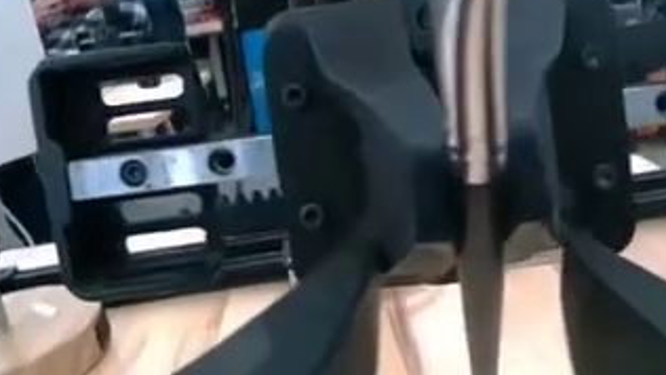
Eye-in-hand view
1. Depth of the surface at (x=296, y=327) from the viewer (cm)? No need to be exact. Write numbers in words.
Eight centimetres
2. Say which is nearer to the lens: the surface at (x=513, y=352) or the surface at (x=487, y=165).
The surface at (x=487, y=165)
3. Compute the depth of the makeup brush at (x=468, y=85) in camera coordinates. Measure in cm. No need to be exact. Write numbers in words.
Nine centimetres
